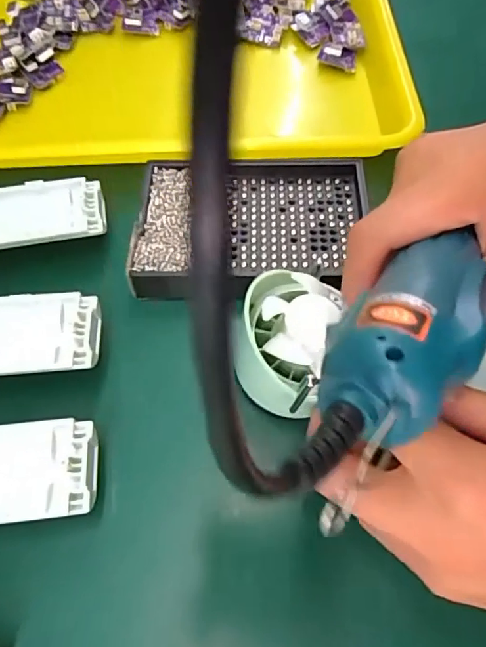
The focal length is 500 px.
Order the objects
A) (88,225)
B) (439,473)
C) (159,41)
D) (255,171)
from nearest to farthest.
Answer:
(439,473) → (88,225) → (255,171) → (159,41)

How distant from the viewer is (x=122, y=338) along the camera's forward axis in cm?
28.3

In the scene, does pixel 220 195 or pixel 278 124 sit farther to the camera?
pixel 278 124

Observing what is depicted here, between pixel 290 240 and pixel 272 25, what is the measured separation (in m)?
0.219

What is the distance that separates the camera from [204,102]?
42.0 cm

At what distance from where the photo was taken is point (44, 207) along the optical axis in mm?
296

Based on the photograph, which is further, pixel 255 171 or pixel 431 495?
pixel 255 171

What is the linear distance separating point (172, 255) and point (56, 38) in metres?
0.243

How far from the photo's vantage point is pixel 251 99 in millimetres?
422

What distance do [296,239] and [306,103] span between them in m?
0.186

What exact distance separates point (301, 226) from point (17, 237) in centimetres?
16.3

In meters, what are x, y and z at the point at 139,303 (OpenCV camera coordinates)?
(-0.060, -0.012, 0.288)

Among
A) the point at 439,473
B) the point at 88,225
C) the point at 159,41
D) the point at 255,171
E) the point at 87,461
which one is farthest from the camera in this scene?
the point at 159,41

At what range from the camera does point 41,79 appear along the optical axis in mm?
377

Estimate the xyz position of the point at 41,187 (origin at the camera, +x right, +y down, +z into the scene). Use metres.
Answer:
(-0.121, -0.082, 0.301)

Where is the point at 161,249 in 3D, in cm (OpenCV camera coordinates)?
(-4.6, -4.2, 28.5)

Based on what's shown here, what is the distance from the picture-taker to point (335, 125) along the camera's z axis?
426 millimetres

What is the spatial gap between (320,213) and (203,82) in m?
0.187

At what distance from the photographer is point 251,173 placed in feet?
1.048

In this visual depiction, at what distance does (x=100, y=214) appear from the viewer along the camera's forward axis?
0.292m

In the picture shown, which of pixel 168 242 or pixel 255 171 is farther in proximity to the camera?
pixel 255 171

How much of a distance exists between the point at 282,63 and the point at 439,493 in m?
0.360

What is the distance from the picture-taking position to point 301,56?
1.324 feet
